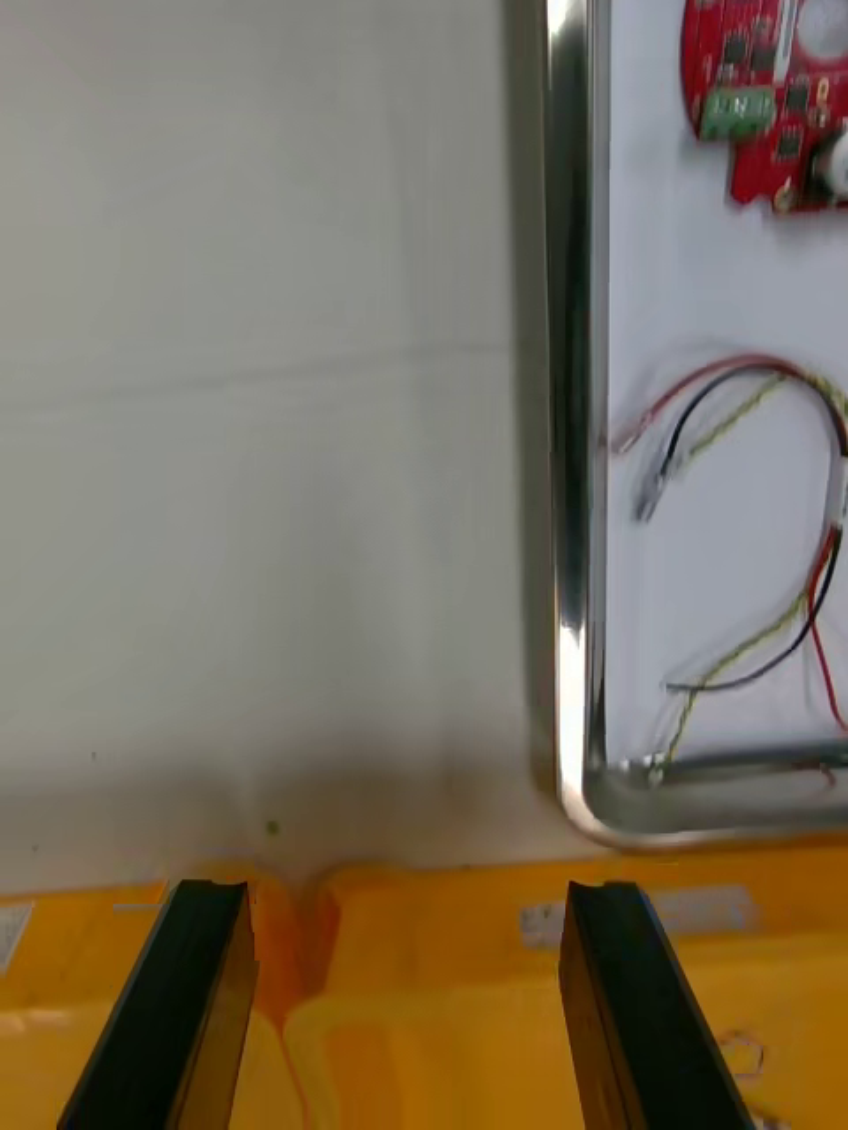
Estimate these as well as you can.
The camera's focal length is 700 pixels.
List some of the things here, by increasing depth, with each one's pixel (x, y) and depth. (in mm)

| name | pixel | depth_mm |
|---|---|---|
| red circuit board | [788, 48] | 184 |
| wire harness | [670, 459] | 232 |
| metal tray | [732, 791] | 291 |

